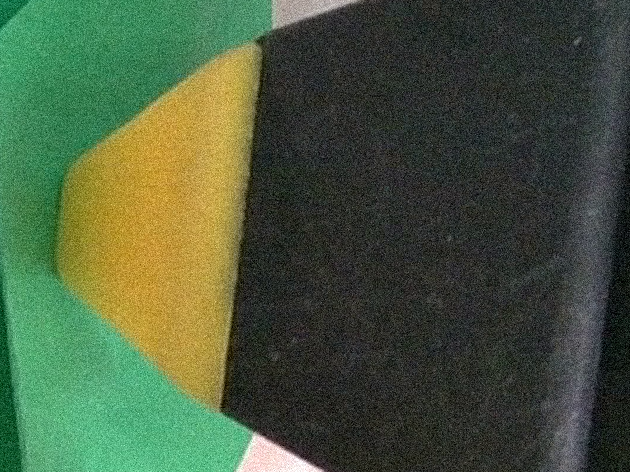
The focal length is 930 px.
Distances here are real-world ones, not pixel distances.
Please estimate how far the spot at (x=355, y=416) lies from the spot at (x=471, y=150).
24 mm

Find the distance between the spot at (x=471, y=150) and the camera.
78 mm

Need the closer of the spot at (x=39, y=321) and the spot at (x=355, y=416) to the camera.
the spot at (x=355, y=416)

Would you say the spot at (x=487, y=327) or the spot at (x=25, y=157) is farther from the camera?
the spot at (x=25, y=157)

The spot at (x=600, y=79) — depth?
76 mm

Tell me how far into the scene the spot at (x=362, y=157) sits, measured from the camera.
81 mm

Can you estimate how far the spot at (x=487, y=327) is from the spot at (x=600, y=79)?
21 mm

